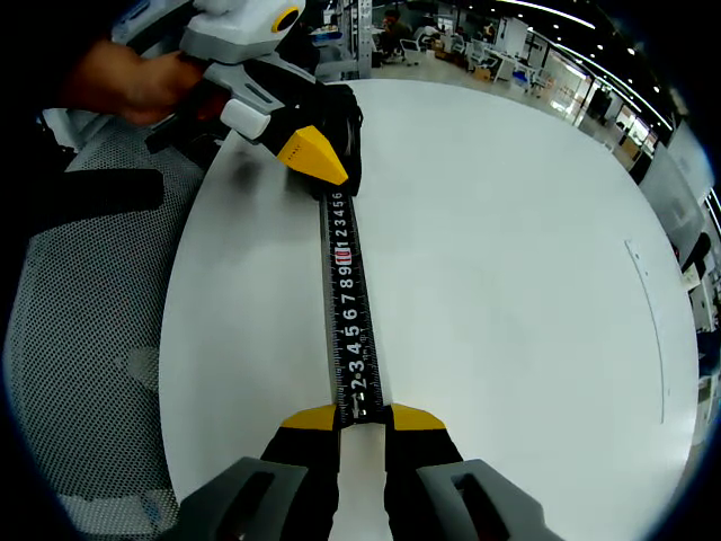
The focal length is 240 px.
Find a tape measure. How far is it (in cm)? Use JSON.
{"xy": [358, 395], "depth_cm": 10.9}
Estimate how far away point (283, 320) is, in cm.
14.2
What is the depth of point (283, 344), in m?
0.136
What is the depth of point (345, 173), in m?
0.154
